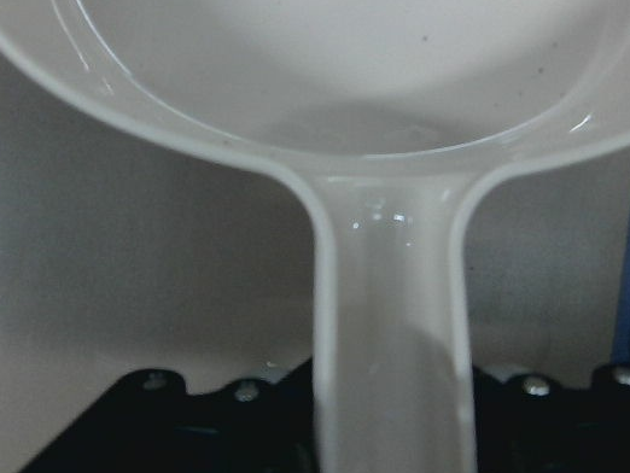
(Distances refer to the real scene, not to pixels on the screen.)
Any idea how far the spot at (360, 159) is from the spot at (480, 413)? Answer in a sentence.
The distance separating the spot at (360, 159) and the spot at (480, 413) is roughly 0.089 meters.
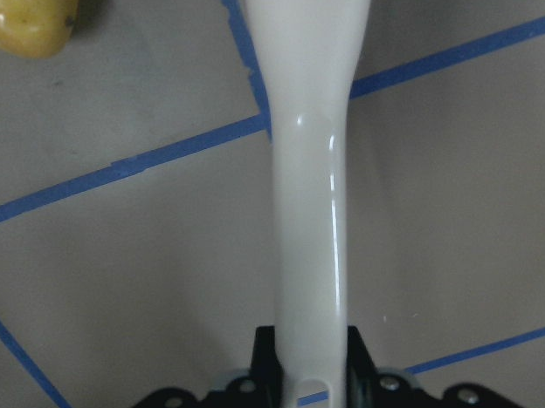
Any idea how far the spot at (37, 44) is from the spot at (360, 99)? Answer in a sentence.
The distance separating the spot at (37, 44) and the spot at (360, 99) is roughly 0.171 meters.
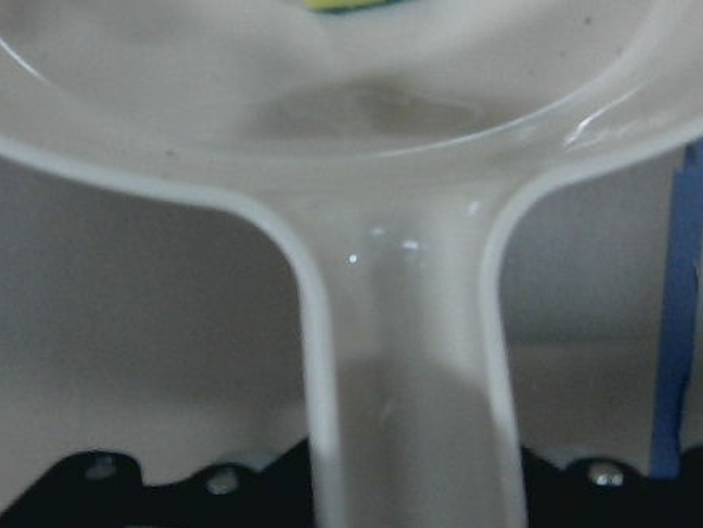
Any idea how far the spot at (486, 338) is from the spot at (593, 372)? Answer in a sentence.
The distance separating the spot at (486, 338) and the spot at (593, 372) is roughly 0.092 meters.
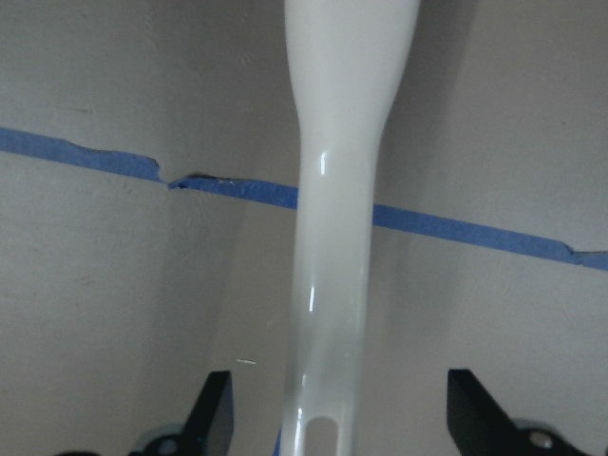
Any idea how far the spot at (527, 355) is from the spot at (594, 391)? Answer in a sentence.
The distance separating the spot at (527, 355) and the spot at (594, 391) is roughly 0.049 meters.
